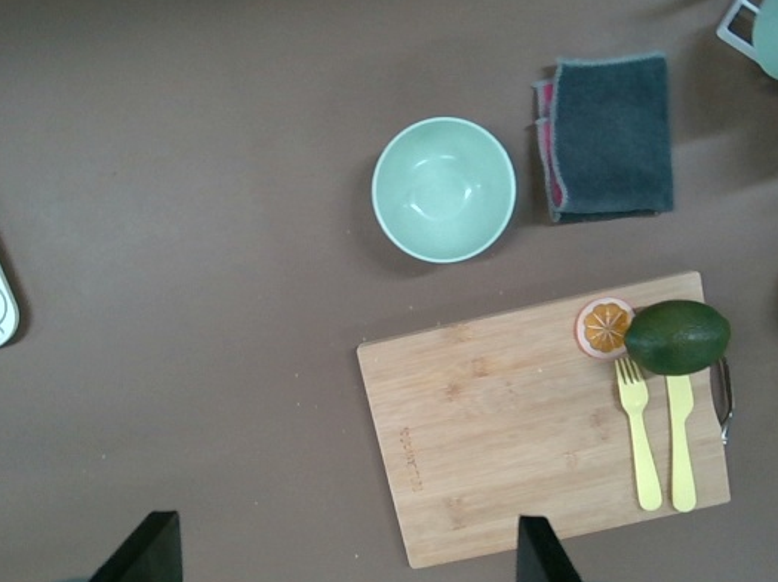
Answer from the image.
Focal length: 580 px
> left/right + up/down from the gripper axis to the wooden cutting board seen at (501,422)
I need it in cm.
12.1 cm to the right; 8.4 cm down.
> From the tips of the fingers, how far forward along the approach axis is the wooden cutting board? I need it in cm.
38.3 cm.
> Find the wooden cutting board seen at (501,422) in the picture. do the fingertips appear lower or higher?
Lower.
